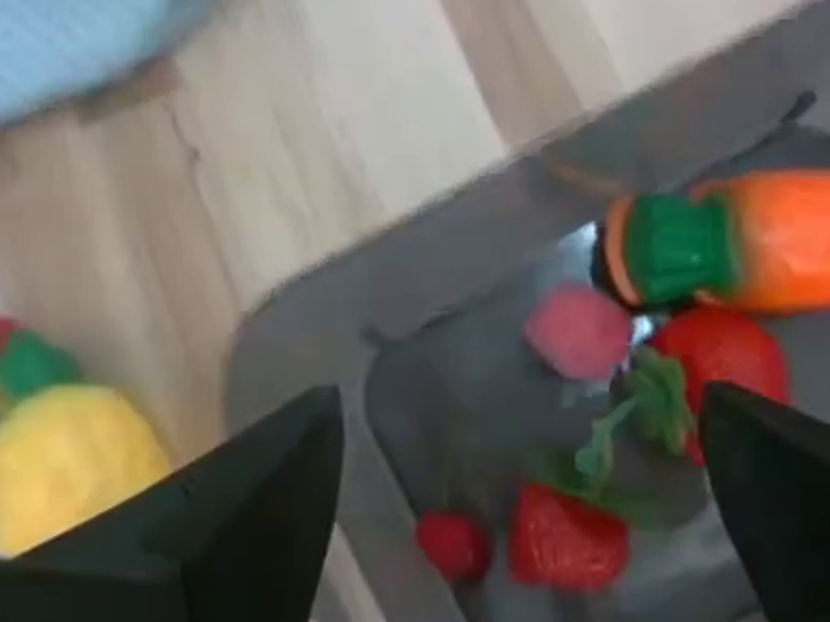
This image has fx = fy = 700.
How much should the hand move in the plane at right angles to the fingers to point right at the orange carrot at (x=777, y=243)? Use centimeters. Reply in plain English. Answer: Go 7.1cm right and 0.4cm up.
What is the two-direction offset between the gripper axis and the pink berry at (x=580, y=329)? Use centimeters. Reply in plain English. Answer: Aligning the claw with the pink berry at (x=580, y=329) in the end effector's frame takes 2.3cm right and 2.3cm down.
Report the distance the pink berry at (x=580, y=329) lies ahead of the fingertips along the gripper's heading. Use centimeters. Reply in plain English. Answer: Approximately 8.3cm.
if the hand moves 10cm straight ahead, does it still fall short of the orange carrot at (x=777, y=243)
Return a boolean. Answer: False
